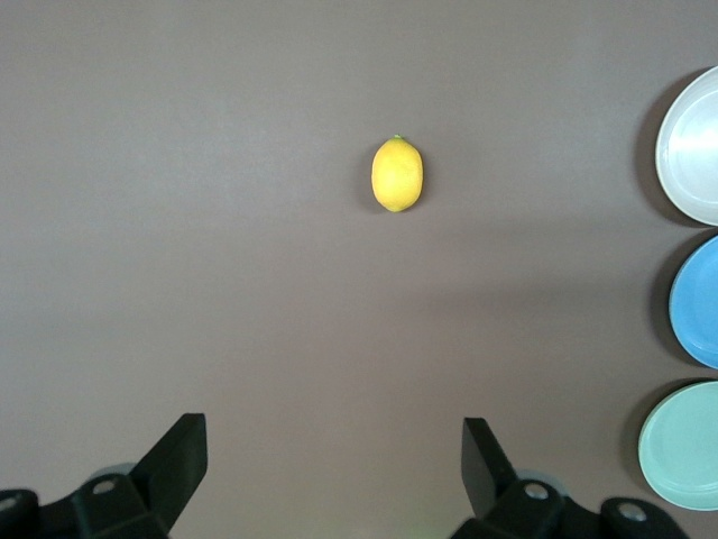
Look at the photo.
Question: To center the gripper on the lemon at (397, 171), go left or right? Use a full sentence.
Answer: Relative to the gripper, the lemon at (397, 171) is on the right.

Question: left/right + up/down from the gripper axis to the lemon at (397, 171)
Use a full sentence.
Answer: The in-plane displacement from the gripper axis to the lemon at (397, 171) amounts to 0.051 metres right and 0.152 metres up.

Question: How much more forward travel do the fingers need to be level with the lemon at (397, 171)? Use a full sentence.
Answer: The fingertips would draw level with the lemon at (397, 171) after a forward move of 0.363 metres.

